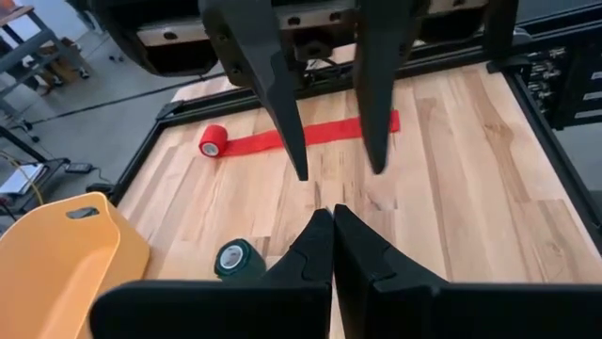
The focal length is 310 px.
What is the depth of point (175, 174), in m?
0.614
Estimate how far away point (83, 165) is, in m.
2.521
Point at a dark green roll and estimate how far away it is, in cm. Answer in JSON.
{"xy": [239, 266], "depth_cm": 35.8}
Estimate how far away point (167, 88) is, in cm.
310.5
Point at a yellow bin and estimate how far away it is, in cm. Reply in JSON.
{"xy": [70, 257], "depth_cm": 49.9}
